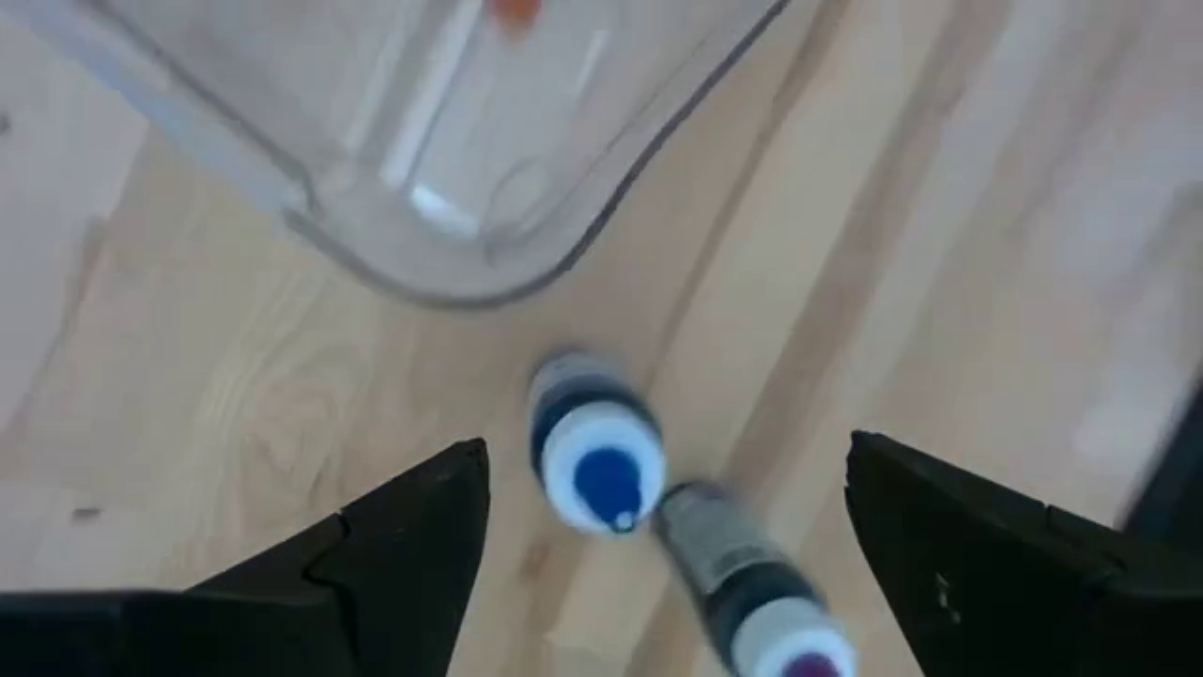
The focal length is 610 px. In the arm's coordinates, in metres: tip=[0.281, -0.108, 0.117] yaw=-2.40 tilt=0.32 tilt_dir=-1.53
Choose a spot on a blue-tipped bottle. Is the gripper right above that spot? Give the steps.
Blue-tipped bottle: at (594, 431)
Spot straight below the gripper: (616, 408)
Error right in the picture ≈ -0.005 m
Error up in the picture ≈ -0.004 m
Picture right, in the arm's axes = (cos(yaw), sin(yaw)) = (cos(-2.40), sin(-2.40)) = (-0.737, -0.675)
Picture up, in the arm's axes = (-sin(yaw), cos(yaw)) = (0.675, -0.737)
Move = error right × picture right + error up × picture up = -0.005 × (-0.737, -0.675) + (-0.004) × (0.675, -0.737) = (0.001, 0.006) m
Goal = tip + move = (0.281, -0.108) + (0.001, 0.006) = (0.282, -0.102) m
Distance to move = √(0.001² + 0.006²) = 0.006 m
Lined up (within 0.02 m)? 0.006 < 0.02, so yes
